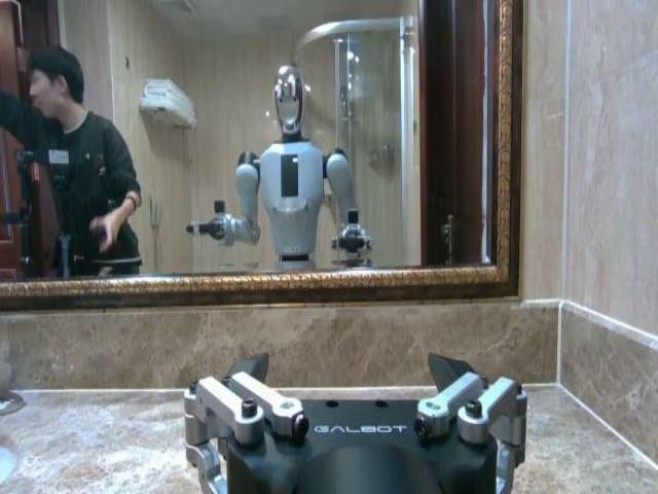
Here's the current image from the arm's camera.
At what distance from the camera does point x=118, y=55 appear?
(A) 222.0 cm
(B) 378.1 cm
(A)
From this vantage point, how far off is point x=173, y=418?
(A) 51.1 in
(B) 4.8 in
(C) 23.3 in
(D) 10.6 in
(C)
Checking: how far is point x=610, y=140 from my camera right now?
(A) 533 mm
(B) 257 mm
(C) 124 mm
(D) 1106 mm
(A)
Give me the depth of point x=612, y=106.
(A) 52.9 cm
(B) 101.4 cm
(A)
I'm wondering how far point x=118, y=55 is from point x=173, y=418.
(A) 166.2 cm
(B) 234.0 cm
(B)
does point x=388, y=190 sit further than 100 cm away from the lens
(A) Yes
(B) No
(A)
